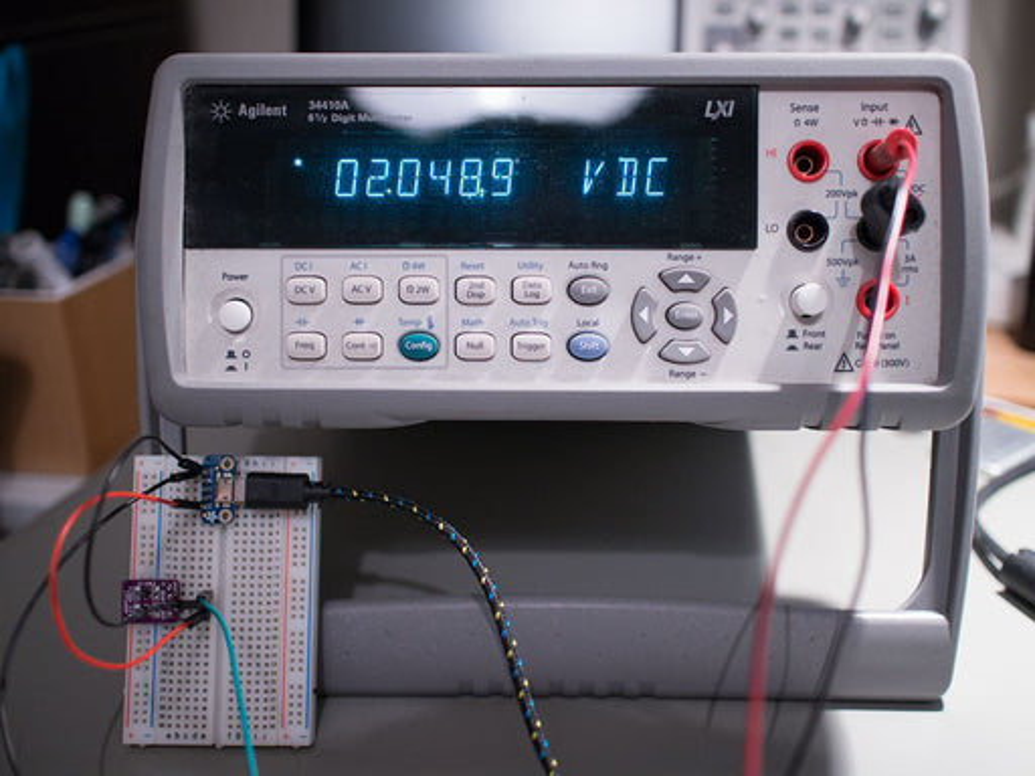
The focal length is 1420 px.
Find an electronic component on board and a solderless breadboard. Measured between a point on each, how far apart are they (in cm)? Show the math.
Electronic component on board: at (219, 490), depth ≈ 42.0 cm
Solderless breadboard: at (249, 605), depth ≈ 42.1 cm
Gap across the image ≈ 3.5 cm
Depth gap = 42.1 − 42.0 = 0.1 cm
Total distance = √(gap across the image² + depth gap²) = √(3.5² + 0.1²) = 3.5 cm
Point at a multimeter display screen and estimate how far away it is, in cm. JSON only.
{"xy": [472, 166], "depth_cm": 41.6}
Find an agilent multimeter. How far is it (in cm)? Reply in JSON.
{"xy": [556, 243], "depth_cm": 41.7}
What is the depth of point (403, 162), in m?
0.417
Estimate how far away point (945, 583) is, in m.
0.441
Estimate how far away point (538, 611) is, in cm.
43.6
